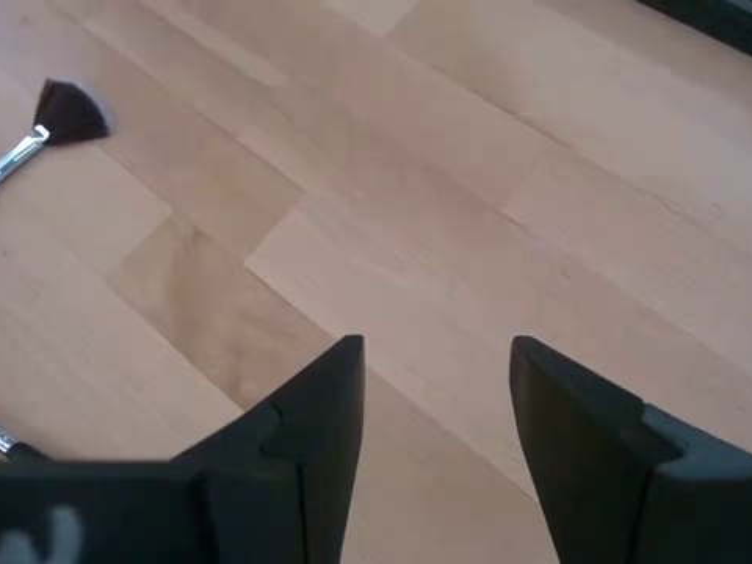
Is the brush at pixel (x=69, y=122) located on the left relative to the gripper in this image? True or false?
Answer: True
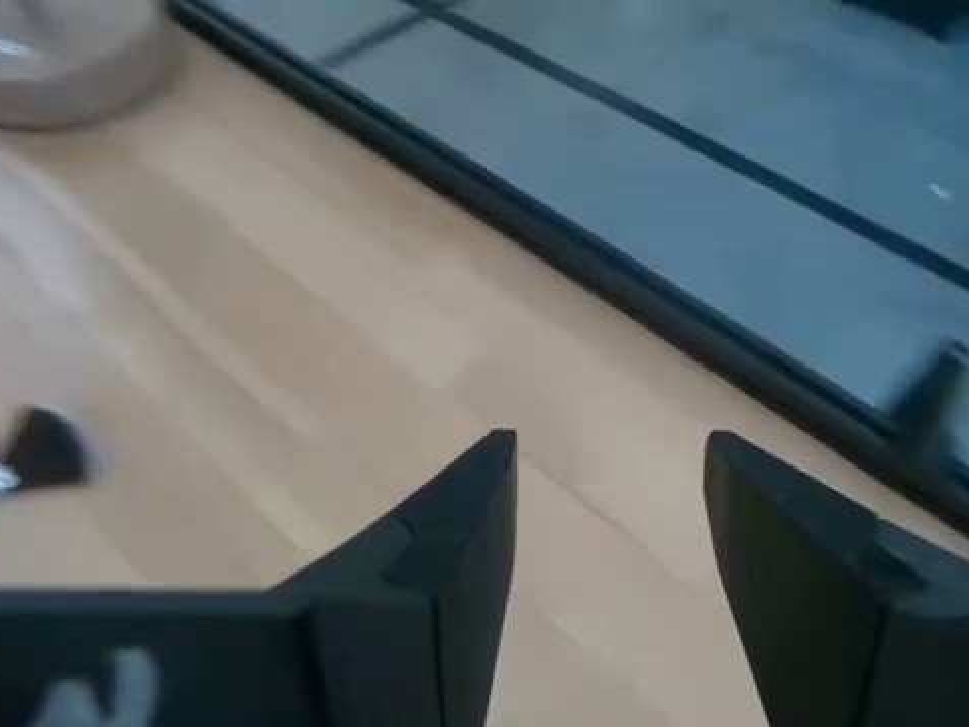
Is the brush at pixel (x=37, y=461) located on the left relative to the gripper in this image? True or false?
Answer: True
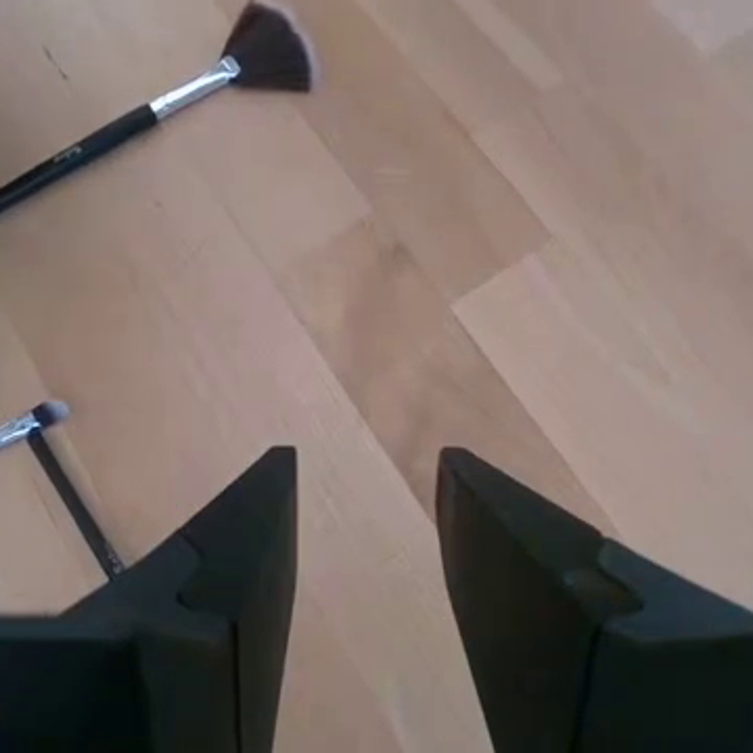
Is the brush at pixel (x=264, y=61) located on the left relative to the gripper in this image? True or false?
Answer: True
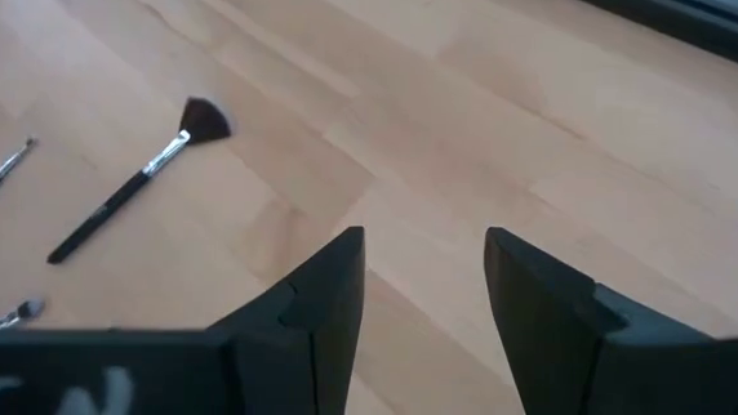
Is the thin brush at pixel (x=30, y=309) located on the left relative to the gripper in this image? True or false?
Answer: True
